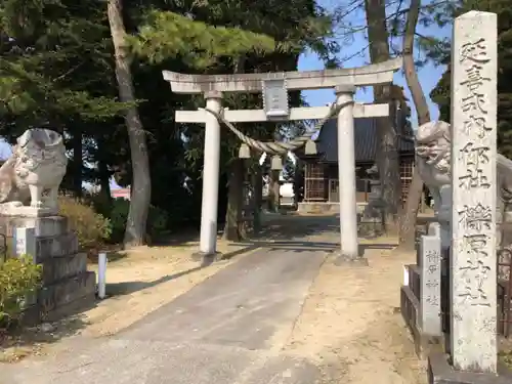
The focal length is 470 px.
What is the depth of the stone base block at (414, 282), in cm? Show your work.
Endpoints: (415, 264), (417, 297)
True size ≈ 38.4 cm
Apparent size = sqrt((417 - 415)^2 + (297 - 264)^2) = 33 px
Depth = focal length * true size / apparent size = 470 * 38.4 / 33 = 546.9 cm
